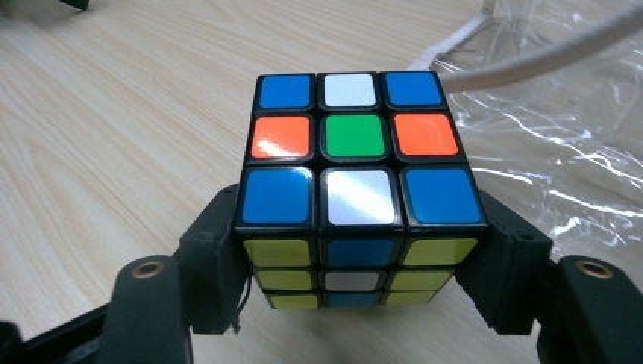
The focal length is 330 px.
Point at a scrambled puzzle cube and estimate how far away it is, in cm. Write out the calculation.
Location: (360, 222)
Opposite edges: (240, 193), (475, 187)
Apparent size = sqrt((475 - 240)**2 + (193 - 187)**2) = 235 px
Physical size ~ 5.1 cm
Distance = focal length * physical size / apparent size = 330 * 5.1 / 235 = 7.2 cm
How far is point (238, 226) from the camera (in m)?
0.068
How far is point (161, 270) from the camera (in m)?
0.062
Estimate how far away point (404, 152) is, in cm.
7.5
